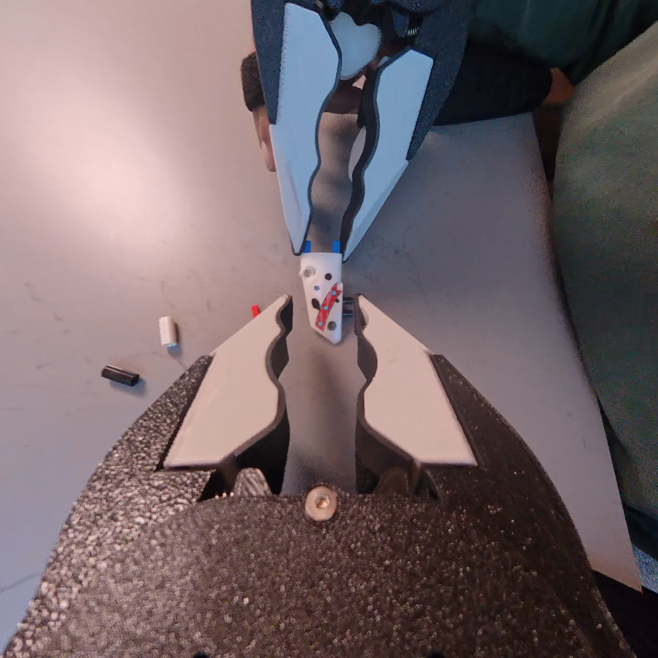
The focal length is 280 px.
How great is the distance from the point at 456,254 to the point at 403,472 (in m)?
0.19

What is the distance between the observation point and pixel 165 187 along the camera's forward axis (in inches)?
7.54

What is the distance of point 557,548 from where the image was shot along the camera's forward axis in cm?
5.0

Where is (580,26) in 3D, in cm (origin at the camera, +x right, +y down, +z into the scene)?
(20.8, -25.0, 22.8)

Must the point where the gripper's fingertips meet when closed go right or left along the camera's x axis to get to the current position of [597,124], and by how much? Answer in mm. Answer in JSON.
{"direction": "right", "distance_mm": 194}

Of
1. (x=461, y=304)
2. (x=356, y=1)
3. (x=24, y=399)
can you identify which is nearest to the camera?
(x=356, y=1)

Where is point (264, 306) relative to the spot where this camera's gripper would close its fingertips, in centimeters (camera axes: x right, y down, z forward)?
(-4.1, 0.0, 2.3)

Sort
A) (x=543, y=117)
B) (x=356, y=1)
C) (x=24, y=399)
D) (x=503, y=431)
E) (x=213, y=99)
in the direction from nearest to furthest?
(x=503, y=431) → (x=356, y=1) → (x=24, y=399) → (x=213, y=99) → (x=543, y=117)

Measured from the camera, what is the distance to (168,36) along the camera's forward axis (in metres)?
0.24

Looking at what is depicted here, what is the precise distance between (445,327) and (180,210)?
19.6 centimetres

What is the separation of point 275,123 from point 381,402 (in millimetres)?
134

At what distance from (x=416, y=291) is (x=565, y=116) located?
0.696 feet

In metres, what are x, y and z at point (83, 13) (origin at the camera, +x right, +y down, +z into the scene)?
(-0.206, -0.265, 0.232)

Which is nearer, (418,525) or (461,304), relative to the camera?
(418,525)

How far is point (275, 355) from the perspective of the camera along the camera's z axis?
3.93 inches

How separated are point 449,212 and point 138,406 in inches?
9.80

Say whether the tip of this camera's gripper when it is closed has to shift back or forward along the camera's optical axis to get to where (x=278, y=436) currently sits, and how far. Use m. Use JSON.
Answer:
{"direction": "back", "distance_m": 0.081}

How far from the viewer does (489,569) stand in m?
0.04

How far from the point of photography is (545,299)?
20.5 cm

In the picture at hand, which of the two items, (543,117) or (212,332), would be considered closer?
(212,332)

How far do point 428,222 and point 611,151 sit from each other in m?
0.12

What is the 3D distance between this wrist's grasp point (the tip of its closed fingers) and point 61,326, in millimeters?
150

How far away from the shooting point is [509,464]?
2.48 inches

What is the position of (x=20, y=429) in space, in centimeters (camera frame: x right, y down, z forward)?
(-15.3, 5.0, 13.7)

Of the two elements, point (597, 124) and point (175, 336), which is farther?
point (597, 124)

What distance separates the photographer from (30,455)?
13.4 cm

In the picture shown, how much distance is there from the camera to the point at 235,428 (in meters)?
0.07
